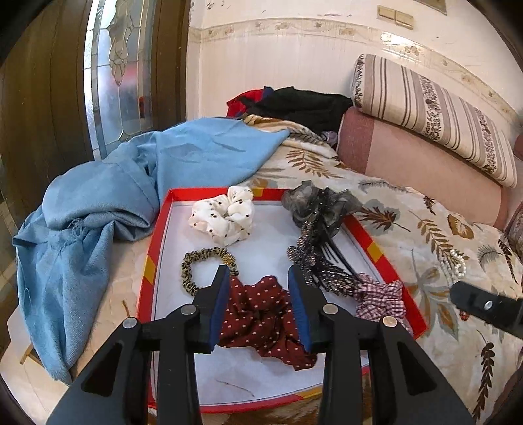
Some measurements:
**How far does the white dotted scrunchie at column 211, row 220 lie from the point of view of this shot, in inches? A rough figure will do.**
8 inches.

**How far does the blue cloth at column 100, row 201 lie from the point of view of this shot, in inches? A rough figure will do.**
8 inches.

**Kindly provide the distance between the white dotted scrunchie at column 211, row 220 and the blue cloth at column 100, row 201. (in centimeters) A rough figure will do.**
15 centimeters.

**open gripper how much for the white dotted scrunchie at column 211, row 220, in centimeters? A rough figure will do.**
7 centimeters.

